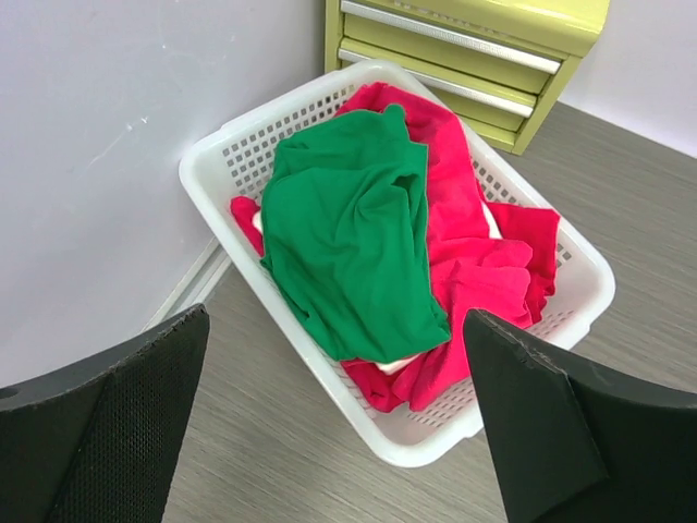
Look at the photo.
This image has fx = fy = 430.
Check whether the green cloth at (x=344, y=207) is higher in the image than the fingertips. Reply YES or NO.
YES.
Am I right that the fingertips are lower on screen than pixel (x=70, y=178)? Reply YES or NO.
YES.
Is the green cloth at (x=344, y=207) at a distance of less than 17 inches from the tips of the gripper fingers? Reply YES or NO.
YES.
